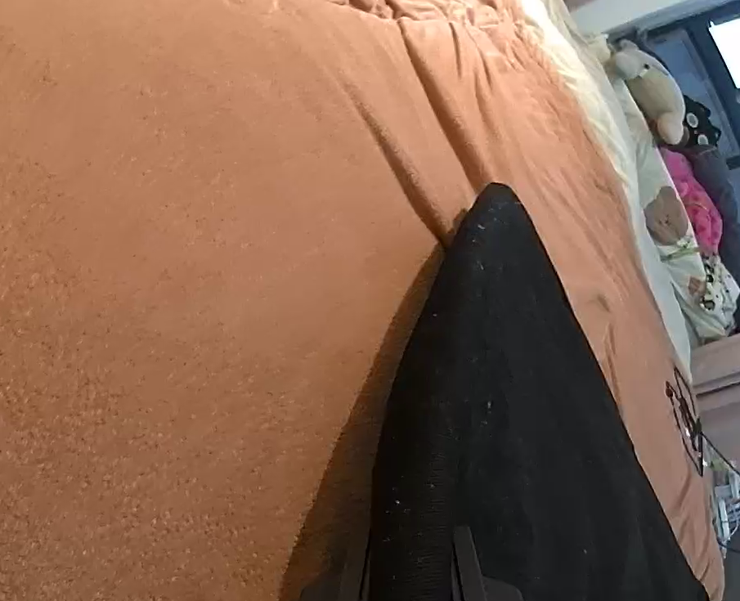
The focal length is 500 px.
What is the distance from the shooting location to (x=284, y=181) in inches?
6.93

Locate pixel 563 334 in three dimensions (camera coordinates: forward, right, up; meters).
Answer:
(0.267, 0.108, -0.016)

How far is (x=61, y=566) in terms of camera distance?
0.246 feet

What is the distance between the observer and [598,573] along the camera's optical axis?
0.202 m

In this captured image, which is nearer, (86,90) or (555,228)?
(86,90)

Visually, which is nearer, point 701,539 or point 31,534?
point 31,534

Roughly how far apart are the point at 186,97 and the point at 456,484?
0.151 meters

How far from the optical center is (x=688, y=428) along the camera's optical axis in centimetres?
77.2

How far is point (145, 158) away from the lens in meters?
0.132

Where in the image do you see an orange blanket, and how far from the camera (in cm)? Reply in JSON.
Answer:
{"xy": [76, 249], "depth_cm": 10.5}

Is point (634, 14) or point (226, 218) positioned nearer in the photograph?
point (226, 218)

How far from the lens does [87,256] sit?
107 millimetres

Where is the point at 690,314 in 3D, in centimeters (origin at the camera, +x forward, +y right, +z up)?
(150.3, 110.9, 0.1)

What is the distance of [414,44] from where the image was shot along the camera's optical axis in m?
0.363

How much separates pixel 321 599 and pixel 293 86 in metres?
0.198

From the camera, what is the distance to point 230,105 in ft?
0.558

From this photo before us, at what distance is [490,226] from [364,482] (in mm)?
153
